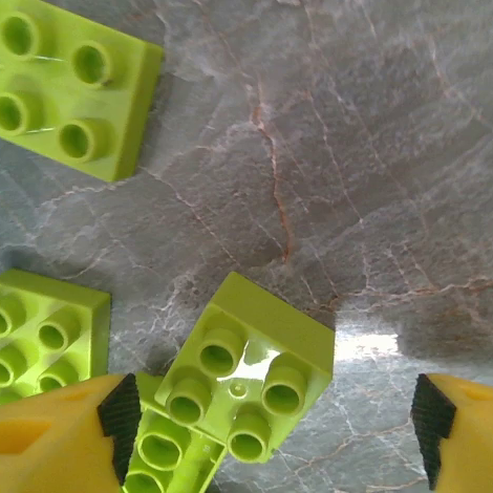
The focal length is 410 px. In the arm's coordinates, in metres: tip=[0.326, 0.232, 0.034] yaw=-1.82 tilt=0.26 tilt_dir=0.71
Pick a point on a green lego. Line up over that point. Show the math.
Green lego: pixel (252, 367)
Going straight down, the gripper lands at: (275, 392)
Error right in the image: about -0.005 m
Error up in the image: about 0.007 m
Image right, in the arm's axes = (cos(yaw), sin(yaw)) = (cos(-1.82), sin(-1.82)) = (-0.247, -0.969)
Image up, in the arm's axes = (-sin(yaw), cos(yaw)) = (0.969, -0.247)
Move = error right * image right + error up * image up = -0.005 * (-0.247, -0.969) + 0.007 * (0.969, -0.247) = (0.008, 0.003) m
Goal = tip + move = (0.326, 0.232) + (0.008, 0.003) = (0.334, 0.235) m
Distance to move = sqrt(0.008^2 + 0.003^2) = 0.009 m
Lined up already (within 0.02 m)? 0.009 < 0.02, so yes
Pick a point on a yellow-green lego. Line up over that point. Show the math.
Yellow-green lego: pixel (42, 78)
Going straight down, the gripper lands at: (275, 392)
Error right in the image: about -0.055 m
Error up in the image: about 0.069 m
Image right, in the arm's axes = (cos(yaw), sin(yaw)) = (cos(-1.82), sin(-1.82)) = (-0.247, -0.969)
Image up, in the arm's axes = (-sin(yaw), cos(yaw)) = (0.969, -0.247)
Move = error right * image right + error up * image up = -0.055 * (-0.247, -0.969) + 0.069 * (0.969, -0.247) = (0.080, 0.036) m
Goal = tip + move = (0.326, 0.232) + (0.080, 0.036) = (0.406, 0.268) m
Distance to move = sqrt(0.080^2 + 0.036^2) = 0.088 m
Lined up already (within 0.02 m)? 0.088 >= 0.02, so no
